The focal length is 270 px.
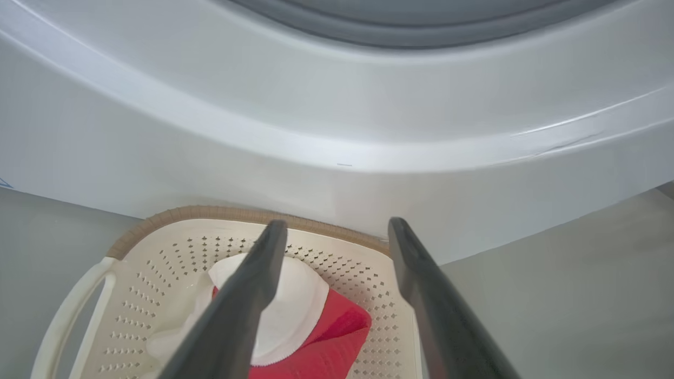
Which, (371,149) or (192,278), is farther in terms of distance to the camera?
(192,278)

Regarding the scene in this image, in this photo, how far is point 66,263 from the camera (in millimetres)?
278

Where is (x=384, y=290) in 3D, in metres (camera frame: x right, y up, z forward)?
(0.059, -0.125, 0.322)

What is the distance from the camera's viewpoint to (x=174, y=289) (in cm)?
29.5

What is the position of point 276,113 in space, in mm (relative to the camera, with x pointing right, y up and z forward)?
(-44, 55, 195)

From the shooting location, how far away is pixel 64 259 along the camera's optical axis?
0.278 meters

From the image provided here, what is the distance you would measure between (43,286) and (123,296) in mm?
130

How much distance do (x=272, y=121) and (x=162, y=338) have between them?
27.4cm

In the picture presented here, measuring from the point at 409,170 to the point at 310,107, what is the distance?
3.48 inches

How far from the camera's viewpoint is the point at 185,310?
30.1 centimetres

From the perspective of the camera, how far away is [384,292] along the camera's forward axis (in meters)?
0.322

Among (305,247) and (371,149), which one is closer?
(371,149)

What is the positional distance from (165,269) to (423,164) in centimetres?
27.8

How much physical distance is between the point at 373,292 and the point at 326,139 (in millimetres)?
224

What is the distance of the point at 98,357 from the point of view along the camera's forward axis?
0.668 feet

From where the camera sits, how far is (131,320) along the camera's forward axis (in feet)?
0.810

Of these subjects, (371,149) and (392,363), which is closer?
(371,149)

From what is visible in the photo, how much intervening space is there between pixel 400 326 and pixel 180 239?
10.12 inches

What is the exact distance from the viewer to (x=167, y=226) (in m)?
0.238

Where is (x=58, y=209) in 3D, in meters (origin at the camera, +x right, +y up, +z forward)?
(-0.328, -0.023, 0.296)

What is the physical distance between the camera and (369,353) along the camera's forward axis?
31.7cm
